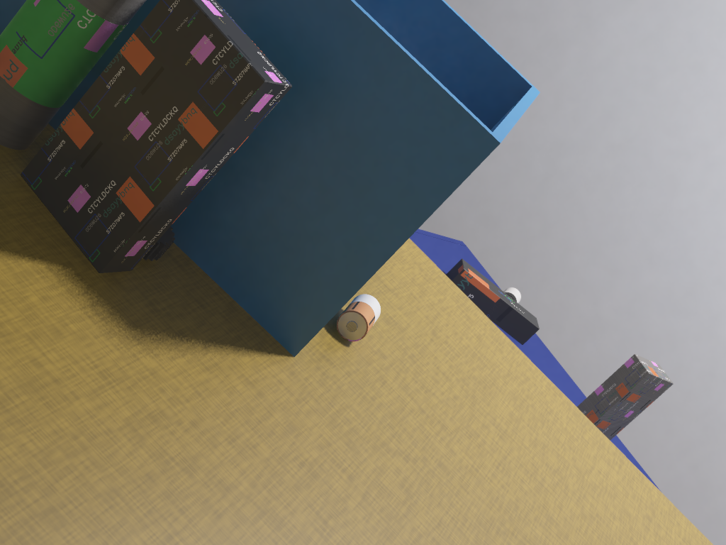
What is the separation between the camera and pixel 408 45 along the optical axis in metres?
1.175

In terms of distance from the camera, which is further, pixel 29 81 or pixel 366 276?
pixel 366 276

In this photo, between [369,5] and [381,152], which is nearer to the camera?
[381,152]

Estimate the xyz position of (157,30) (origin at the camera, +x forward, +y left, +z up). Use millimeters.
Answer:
(817, 129, 151)

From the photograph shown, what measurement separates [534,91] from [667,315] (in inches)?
101.60

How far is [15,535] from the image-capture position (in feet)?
1.999

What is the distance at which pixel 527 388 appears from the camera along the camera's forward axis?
1.271 metres

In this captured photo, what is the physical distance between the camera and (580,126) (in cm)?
382.8

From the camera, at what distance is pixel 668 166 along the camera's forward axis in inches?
144.40

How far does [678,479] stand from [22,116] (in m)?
2.967

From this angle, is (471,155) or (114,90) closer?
(114,90)

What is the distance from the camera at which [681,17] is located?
369.7 cm

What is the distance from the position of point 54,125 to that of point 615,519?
604 millimetres

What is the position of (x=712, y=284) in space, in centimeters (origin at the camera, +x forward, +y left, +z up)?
(355.9, -95.6, -3.4)

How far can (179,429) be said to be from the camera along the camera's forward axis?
2.543ft

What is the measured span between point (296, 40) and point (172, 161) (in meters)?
0.142

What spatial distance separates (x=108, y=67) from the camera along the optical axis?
32.82 inches

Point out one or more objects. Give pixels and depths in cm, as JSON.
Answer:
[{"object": "battery", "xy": [358, 318], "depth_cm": 103.8}]
